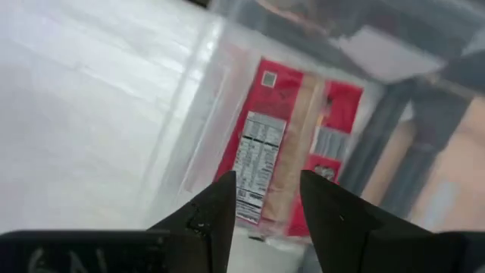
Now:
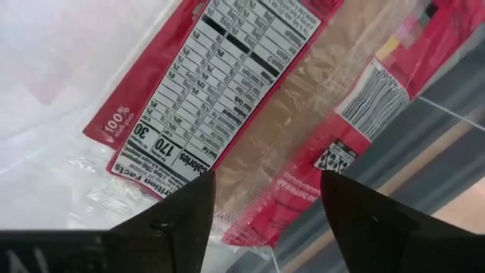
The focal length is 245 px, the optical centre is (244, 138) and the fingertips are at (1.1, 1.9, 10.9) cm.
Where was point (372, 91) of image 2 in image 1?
[323, 138]
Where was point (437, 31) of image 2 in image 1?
[339, 105]
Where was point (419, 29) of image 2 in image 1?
[329, 108]
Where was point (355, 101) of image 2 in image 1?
[317, 145]
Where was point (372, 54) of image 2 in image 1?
[314, 125]
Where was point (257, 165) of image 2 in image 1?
[284, 188]
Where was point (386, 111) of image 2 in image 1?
[337, 143]
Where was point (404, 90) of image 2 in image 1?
[341, 132]
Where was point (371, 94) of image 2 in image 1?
[324, 139]
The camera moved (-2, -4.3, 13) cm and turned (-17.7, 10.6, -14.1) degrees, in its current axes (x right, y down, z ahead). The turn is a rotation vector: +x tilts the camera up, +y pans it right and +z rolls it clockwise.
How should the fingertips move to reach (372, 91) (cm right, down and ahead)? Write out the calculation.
Match in image 1: (323, 138)
Lens distortion: small
Without the rotation = (323, 138) rotated by (17.7, -10.6, 14.1) degrees = (284, 76)
Disparity in x = 284 - 372 = -88 px
Pixels from centre = 284 - 244 = 40 px
Depth = (focal length × move right - pixels from centre × move ahead) / disparity = (245 × (-2) - 40 × 13) / (-88) = (-490 - 520) / (-88) = -1010 / (-88) = 11.5 cm
Right of the camera = (x - centre x) × depth / focal length = (372 - 244) × 11.5 / 245 = 6.0 cm
Down from the camera = (y - centre y) × depth / focal length = (91 - 138) × 11.5 / 245 = -2.2 cm
From the fingertips = (right, down, depth) - fingertips = (6.0, -2.2, 11.5) - (1.1, 1.9, 10.9) = (4.9, -4.1, 0.6) cm
Between the fingers? no
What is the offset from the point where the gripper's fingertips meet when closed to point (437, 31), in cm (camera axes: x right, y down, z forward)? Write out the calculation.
Match in image 1: (339, 105)
Lens distortion: small
Without the rotation = (339, 105) rotated by (17.7, -10.6, 14.1) degrees = (310, 47)
Disparity in x = 310 - 437 = -127 px
Pixels from centre = 310 - 244 = 66 px
Depth = (focal length × move right - pixels from centre × move ahead) / disparity = (245 × (-2) - 66 × 13) / (-127) = (-490 - 858) / (-127) = -1348 / (-127) = 10.6 cm
Right of the camera ≈ 8.5 cm
Down from the camera ≈ -4.7 cm
From the fingertips = (right, down, depth) - fingertips = (8.5, -4.7, 10.6) - (1.1, 1.9, 10.9) = (7.4, -6.6, -0.3) cm
Between the fingers? no
